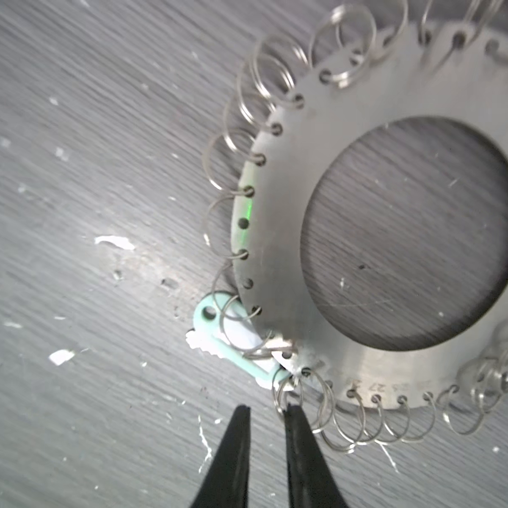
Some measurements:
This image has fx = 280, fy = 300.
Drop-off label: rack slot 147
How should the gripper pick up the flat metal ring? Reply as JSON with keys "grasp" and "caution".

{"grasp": "pinch the flat plate across its band, one finger inside the centre hole and one outside, at a spot clear of the wire loops", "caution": "lift slowly so the loose loops don't snag on the fingers"}

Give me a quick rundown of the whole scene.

A flat metal ring with small holes near its outer edge lies on a scuffed grey surface, with thin wire loops threaded through many of the holes. A small pale teal and white piece sits at its lower left edge. Two dark gripper fingers reach in from the bottom of the frame.

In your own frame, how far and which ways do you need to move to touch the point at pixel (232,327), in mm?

left by 15 mm, then up by 6 mm, then forward by 36 mm

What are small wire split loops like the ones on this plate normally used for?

Holding keys or tags together

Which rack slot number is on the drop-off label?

Slot 147

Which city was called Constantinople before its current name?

Istanbul, in Turkey, was formerly called Constantinople.

